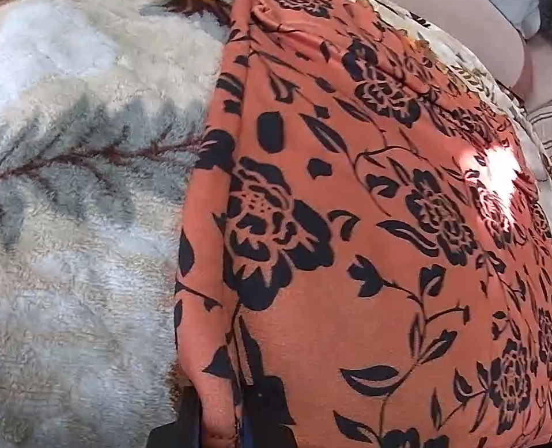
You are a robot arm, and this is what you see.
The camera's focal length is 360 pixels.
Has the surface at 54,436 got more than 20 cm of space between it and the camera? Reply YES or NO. NO.
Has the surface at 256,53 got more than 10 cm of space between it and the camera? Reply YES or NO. YES.
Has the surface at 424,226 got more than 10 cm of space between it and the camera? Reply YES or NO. YES.
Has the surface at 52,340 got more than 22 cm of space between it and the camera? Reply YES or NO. NO.
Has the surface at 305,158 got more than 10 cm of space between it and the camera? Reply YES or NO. YES.
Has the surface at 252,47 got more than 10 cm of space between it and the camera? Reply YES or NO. YES.
